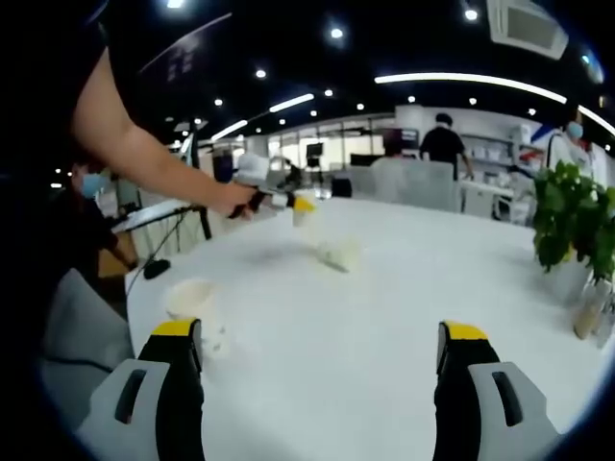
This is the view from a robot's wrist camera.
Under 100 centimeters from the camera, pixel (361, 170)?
no

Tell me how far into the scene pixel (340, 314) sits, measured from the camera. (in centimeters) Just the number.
31.7

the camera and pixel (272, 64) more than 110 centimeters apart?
yes

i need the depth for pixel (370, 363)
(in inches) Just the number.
8.6

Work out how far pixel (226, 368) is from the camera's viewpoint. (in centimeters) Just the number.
21.0

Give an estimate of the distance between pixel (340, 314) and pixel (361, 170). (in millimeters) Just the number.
2070

